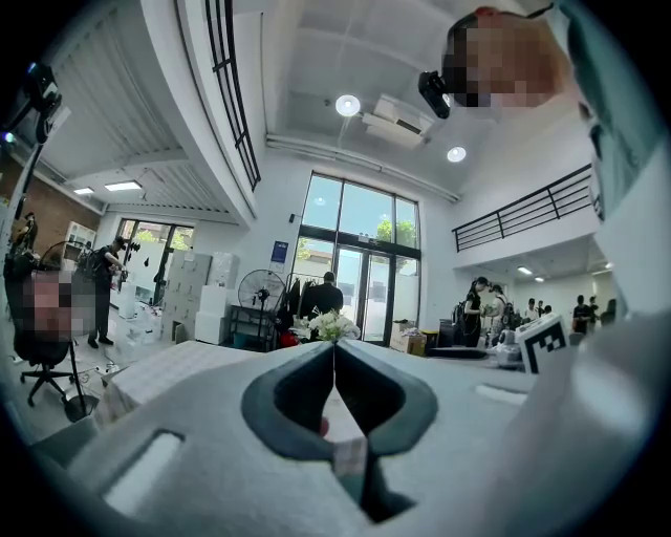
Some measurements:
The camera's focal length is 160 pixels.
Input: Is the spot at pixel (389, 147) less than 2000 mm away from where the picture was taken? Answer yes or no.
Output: no
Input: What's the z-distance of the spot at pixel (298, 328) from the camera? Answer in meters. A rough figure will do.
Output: ~3.22 m
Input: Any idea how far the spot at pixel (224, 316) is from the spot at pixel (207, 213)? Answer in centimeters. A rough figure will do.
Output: ~233 cm
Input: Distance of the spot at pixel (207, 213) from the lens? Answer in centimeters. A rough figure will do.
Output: ~289 cm
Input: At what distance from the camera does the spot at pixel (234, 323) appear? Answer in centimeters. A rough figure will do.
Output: ~269 cm
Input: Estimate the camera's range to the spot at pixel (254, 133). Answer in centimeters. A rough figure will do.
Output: ~254 cm
